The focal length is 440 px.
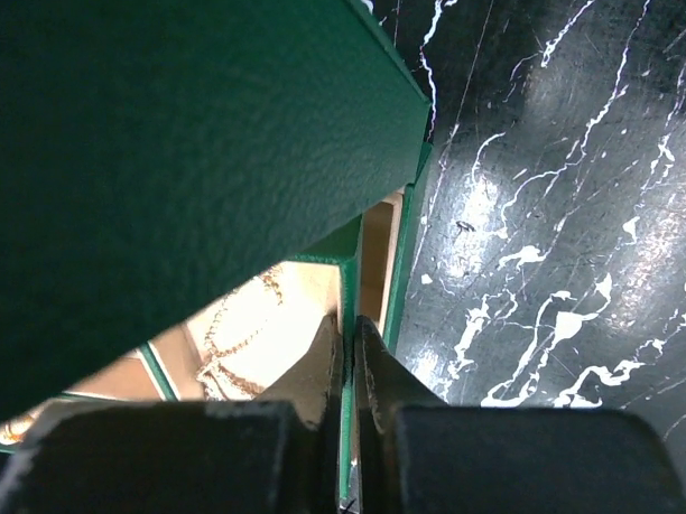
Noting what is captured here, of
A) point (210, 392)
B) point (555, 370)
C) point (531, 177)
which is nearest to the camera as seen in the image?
point (210, 392)

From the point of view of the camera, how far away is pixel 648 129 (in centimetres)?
18.1

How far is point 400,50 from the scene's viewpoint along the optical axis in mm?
195

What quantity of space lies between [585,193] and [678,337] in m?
0.10

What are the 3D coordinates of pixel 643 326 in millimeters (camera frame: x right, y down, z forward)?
(157, 36, 223)

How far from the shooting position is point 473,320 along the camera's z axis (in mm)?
252

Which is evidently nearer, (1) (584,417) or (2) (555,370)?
(1) (584,417)

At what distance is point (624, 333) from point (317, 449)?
0.780ft

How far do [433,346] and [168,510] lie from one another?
25.2 centimetres

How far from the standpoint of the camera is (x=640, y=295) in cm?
21.6

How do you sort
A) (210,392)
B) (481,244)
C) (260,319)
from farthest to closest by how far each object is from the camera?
(481,244)
(210,392)
(260,319)

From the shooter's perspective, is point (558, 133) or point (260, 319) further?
point (558, 133)

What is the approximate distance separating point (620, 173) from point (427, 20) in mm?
108

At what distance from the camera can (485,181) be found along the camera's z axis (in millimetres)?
212

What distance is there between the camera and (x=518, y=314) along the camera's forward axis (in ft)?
0.79

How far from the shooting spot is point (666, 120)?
0.18 metres

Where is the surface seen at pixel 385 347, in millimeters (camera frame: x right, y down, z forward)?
(10, 22, 107)

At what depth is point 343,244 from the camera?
10.7 centimetres

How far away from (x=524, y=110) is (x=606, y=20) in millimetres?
43

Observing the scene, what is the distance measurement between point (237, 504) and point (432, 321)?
24.0cm

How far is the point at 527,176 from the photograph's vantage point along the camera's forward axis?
20.5 centimetres

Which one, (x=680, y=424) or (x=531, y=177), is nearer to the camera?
(x=531, y=177)

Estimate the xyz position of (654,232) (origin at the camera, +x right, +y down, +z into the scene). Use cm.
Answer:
(14.5, -1.2, 20.0)
